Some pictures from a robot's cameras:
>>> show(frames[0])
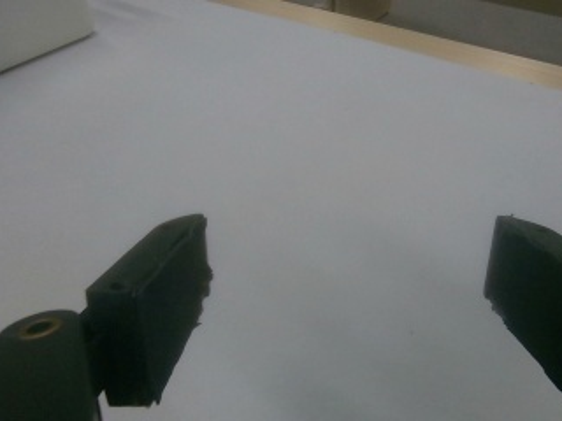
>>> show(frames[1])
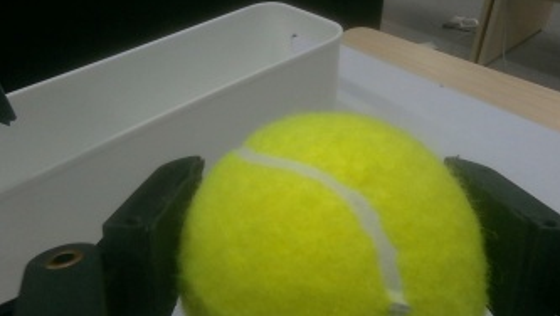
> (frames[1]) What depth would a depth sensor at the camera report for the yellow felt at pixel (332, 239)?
That's 0.050 m.
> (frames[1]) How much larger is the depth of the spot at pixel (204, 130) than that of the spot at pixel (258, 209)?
My estimate is 0.162 m.
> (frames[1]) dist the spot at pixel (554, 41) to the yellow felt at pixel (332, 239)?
It comes to 2.139 m.
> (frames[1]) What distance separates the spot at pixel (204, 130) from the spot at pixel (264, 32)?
Roughly 0.137 m in a straight line.
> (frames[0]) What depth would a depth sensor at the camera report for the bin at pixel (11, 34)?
I'd say 0.364 m.
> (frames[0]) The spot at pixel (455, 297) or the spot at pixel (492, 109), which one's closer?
The spot at pixel (455, 297) sits closer.
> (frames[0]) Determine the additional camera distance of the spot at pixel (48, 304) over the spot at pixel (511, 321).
The gap is 0.121 m.
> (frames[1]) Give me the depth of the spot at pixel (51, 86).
About 0.238 m.
